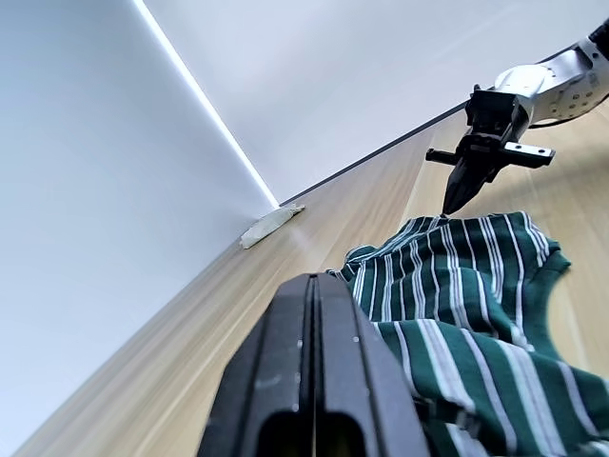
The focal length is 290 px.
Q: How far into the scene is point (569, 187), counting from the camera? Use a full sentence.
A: The camera sees point (569, 187) at a depth of 11 inches.
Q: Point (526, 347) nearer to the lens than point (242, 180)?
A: yes
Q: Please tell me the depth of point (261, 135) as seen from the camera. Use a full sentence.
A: From where the picture was taken, point (261, 135) is about 41 inches away.
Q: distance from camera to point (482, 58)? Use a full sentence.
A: The range from the camera to point (482, 58) is 28 inches.
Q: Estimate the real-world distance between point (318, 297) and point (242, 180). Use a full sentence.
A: Point (318, 297) and point (242, 180) are 42 inches apart.
